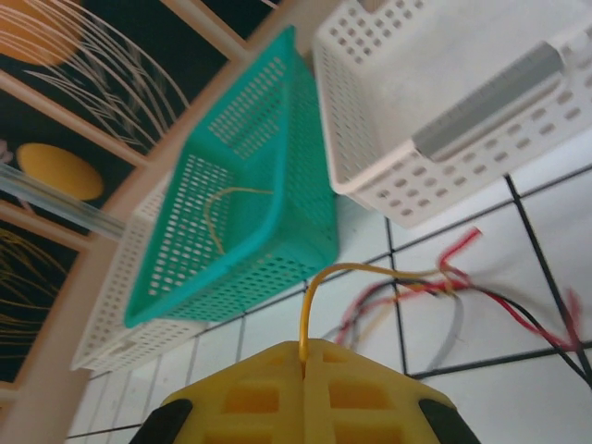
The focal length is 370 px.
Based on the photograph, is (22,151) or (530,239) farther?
(22,151)

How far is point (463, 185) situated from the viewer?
0.260 m

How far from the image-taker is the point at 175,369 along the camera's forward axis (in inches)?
18.97

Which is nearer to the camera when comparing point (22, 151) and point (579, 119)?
point (579, 119)

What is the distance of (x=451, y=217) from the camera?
0.904 ft

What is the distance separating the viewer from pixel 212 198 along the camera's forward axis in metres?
0.550

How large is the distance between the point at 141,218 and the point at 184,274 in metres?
0.362

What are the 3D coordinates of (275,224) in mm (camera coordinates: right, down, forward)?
(-14, -1, 257)

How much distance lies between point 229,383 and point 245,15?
0.597 m

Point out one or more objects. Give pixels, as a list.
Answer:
- tan wire (209,205)
- yellow cable (319,277)

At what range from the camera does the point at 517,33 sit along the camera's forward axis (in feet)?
1.019

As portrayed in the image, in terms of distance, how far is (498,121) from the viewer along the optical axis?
0.680 feet

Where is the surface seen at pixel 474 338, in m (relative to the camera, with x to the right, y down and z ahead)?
(0.109, 0.069, 0.222)

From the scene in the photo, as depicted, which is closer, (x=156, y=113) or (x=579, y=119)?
(x=579, y=119)

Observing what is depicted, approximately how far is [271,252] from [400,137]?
0.584 feet

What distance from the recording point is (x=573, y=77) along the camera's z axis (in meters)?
0.192

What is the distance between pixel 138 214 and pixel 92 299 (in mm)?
270

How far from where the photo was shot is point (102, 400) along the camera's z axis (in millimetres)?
622
